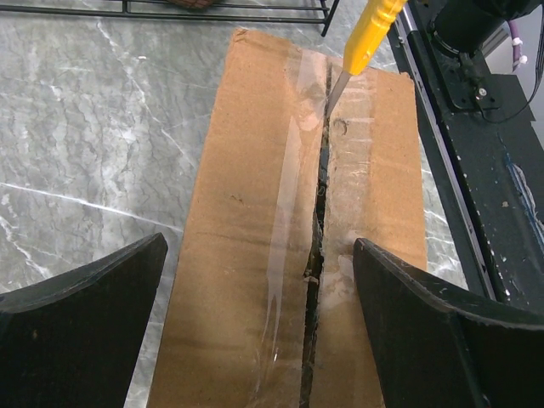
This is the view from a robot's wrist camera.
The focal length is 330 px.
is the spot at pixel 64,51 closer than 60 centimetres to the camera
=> Yes
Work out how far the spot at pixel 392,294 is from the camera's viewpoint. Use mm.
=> Depth: 102 millimetres.
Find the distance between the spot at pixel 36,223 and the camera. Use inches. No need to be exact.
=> Roughly 10 inches.
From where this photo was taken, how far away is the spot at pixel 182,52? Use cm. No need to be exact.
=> 33 centimetres, roughly.
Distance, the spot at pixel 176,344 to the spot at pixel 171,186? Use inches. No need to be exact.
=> About 7 inches, straight-line.
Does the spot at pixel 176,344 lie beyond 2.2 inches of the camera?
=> Yes
